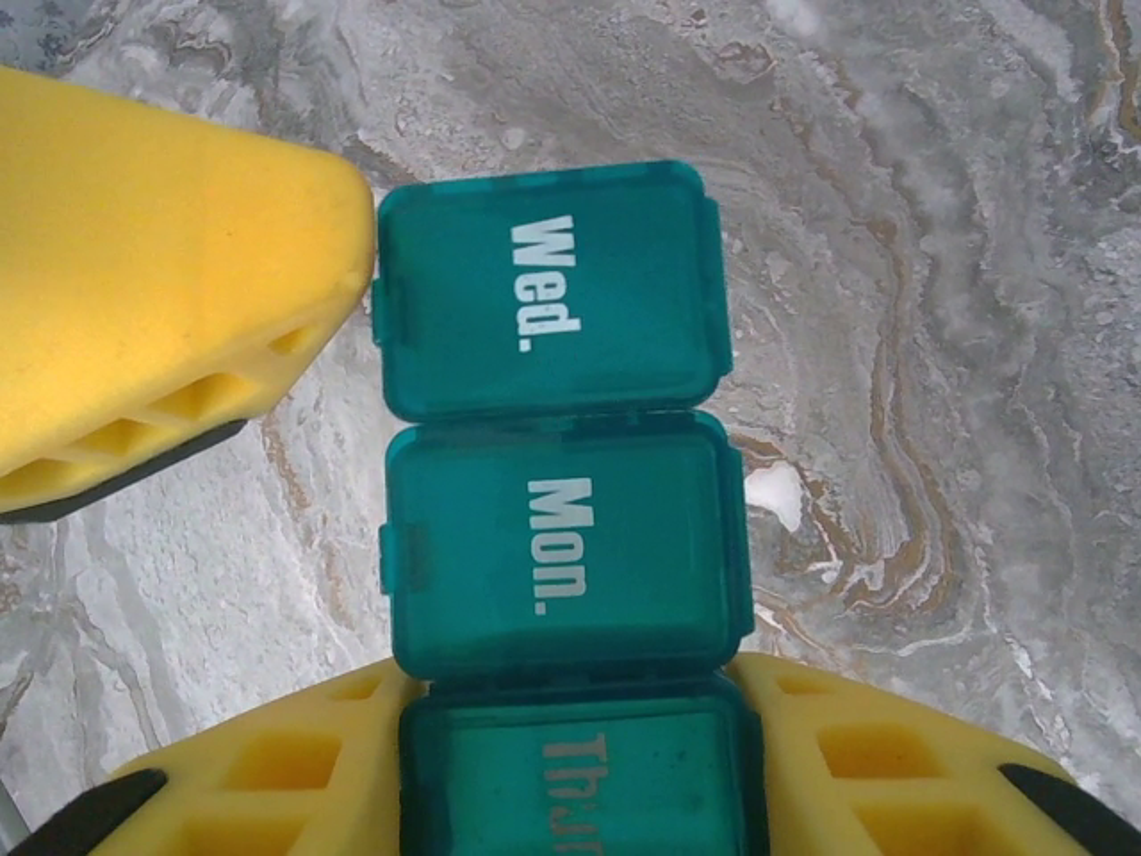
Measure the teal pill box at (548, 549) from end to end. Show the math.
Actual size ≈ 4.0 cm
Edge pixels: (382, 559), (746, 539)
Size in the image = √((746 − 382)² + (559 − 539)²) = 365 px
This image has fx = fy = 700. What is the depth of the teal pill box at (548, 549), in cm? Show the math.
Depth = focal length × actual size / size in the image = 700 × 4.0 / 365 = 7.7 cm
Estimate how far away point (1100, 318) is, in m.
0.193
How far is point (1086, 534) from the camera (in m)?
0.183
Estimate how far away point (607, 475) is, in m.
0.076
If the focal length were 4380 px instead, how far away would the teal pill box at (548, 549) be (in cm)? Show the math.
Depth = focal length × actual size / size in the image = 4380 × 4.0 / 365 = 48.0 cm
